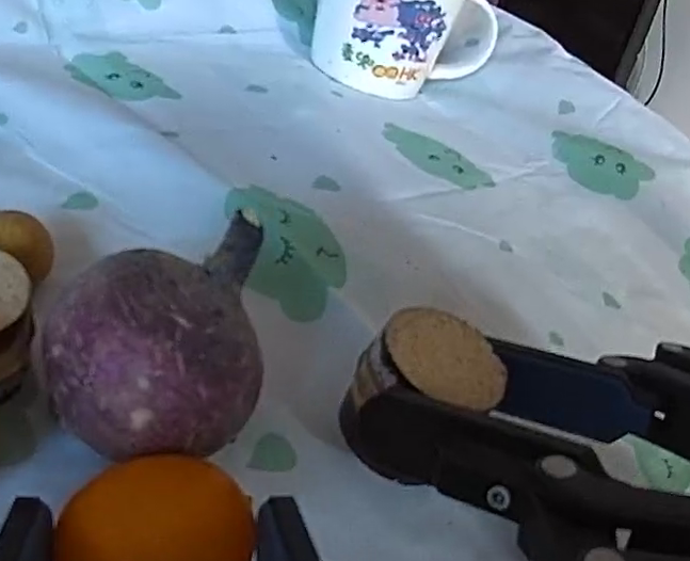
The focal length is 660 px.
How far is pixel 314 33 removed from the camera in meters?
0.403

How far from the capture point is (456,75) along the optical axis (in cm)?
42.3

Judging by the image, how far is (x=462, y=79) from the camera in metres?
0.430

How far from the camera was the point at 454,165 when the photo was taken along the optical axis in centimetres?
34.7

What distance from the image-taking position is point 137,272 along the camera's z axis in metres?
0.129

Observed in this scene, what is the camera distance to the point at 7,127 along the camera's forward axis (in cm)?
23.3

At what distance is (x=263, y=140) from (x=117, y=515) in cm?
21.6

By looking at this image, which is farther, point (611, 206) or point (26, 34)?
point (611, 206)

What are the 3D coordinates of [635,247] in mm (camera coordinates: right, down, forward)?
(166, -21, 343)

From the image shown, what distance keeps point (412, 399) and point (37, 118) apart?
0.194m

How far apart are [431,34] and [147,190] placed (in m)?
0.226

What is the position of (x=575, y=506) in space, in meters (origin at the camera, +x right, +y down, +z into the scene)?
(0.042, 0.036, 0.104)

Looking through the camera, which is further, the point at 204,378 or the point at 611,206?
the point at 611,206

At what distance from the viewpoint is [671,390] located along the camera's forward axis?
0.498 feet

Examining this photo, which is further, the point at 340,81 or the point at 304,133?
the point at 340,81

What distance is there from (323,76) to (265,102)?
3.18 inches

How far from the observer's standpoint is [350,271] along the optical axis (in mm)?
227
